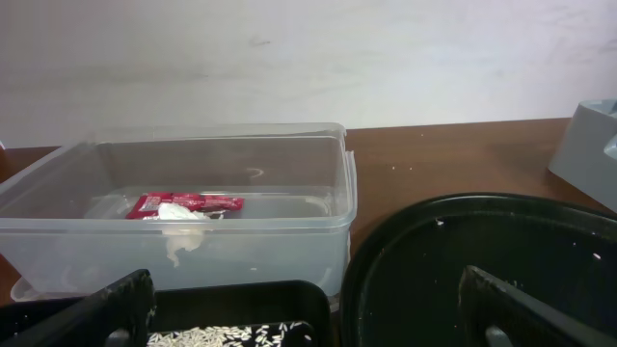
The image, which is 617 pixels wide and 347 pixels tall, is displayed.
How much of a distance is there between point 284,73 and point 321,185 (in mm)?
246

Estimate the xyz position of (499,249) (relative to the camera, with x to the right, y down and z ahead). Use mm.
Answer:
(204, 80, 332)

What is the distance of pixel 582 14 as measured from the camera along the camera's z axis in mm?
534

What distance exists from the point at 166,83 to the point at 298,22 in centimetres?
26.1

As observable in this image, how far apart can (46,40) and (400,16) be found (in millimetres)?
595

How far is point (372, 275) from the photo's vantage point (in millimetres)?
308

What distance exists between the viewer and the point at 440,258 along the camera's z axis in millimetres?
323

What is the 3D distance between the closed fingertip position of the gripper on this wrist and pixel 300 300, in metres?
0.177

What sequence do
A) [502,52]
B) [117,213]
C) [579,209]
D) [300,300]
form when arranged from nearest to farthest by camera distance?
[300,300], [579,209], [117,213], [502,52]

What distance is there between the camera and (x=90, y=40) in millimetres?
522

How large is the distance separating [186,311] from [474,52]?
1.978ft

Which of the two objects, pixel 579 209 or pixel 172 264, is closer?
pixel 172 264

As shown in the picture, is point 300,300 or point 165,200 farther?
point 165,200

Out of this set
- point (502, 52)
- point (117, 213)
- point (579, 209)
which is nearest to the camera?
point (579, 209)

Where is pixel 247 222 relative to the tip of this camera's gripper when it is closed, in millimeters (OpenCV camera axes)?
(-44, 1, 131)

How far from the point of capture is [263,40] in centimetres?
53.6

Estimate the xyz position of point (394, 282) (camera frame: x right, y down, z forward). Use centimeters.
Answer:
(8.2, 10.4, 30.0)

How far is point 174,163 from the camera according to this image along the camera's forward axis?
16.58 inches

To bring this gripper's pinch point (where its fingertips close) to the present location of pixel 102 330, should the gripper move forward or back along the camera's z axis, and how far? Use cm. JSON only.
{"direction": "back", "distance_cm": 2.3}

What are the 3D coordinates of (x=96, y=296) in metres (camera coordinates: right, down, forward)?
(-0.051, 0.029, 0.074)

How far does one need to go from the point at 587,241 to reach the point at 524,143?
0.865 ft

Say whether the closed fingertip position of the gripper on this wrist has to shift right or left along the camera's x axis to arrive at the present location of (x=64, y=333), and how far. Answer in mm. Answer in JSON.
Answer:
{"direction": "left", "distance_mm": 48}

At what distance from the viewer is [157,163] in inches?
16.58

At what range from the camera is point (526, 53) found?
563 mm

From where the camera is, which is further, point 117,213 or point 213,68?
point 213,68

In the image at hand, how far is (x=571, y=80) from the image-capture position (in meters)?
0.591

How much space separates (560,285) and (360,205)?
0.713ft
